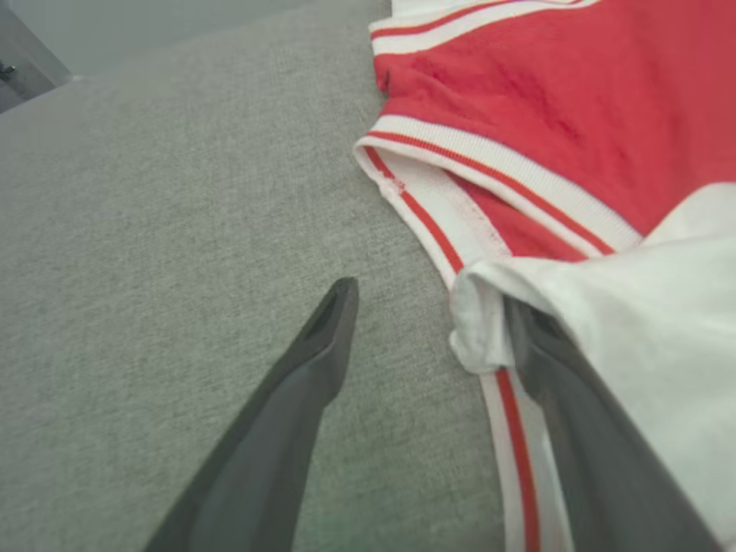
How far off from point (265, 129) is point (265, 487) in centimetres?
13.8

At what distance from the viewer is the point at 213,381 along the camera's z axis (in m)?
0.12

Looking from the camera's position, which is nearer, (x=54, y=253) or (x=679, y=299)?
(x=679, y=299)

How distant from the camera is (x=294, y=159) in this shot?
0.15 meters

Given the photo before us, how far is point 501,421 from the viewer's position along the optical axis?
93 millimetres

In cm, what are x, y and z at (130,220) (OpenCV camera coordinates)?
(-9.0, -2.1, 15.3)

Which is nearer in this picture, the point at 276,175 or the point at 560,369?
the point at 560,369

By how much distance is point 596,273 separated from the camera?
0.303 ft

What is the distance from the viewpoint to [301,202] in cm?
13.7

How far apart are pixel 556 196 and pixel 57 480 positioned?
168 mm

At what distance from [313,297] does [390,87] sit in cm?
8.9

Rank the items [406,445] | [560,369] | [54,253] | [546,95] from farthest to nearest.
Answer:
1. [54,253]
2. [546,95]
3. [406,445]
4. [560,369]

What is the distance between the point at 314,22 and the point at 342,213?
125 millimetres

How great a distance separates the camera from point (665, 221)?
3.96 inches

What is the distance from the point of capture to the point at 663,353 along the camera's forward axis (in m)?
0.09

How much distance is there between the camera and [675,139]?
0.11m

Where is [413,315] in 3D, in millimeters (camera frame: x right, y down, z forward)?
(13, 12, 110)

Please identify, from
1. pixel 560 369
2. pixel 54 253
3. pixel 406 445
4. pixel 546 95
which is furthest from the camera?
pixel 54 253

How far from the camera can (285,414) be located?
0.07 m

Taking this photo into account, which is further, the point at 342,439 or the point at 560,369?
the point at 342,439

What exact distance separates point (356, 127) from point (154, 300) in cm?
9.5

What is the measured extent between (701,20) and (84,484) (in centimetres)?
27.4

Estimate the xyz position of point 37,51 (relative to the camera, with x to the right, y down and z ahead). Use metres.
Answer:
(-0.363, -0.247, 0.427)
